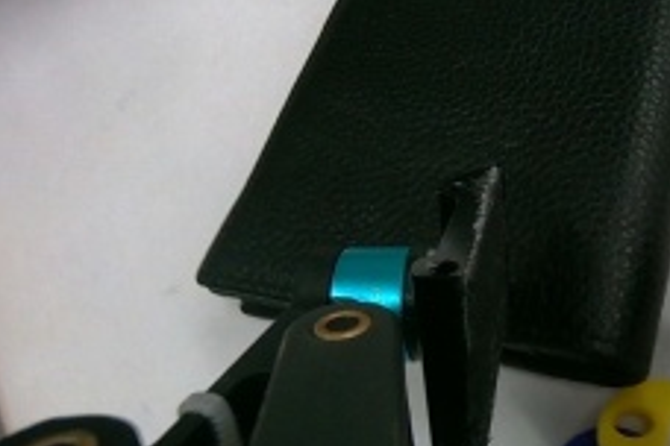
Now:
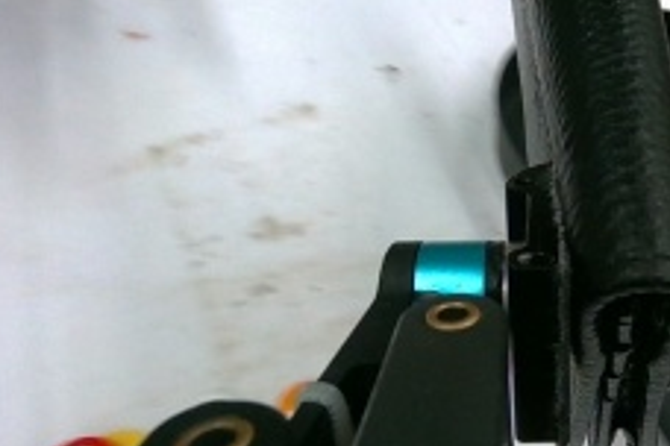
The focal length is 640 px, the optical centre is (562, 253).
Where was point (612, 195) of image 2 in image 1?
moved
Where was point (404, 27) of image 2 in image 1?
out of view
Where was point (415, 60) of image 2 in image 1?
out of view
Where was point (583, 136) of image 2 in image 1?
moved
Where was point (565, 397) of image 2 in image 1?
on the gripper
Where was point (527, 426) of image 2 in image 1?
on the gripper
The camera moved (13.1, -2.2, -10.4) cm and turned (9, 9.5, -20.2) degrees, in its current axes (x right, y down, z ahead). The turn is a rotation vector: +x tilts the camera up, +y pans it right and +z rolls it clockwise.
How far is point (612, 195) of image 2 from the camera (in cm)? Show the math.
In image 1: it moved, so can't triangulate
Depth by eye ≈ 9.9 cm
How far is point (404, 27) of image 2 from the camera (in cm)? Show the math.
In image 1: out of view, so can't triangulate
Depth by eye ≈ 36.5 cm
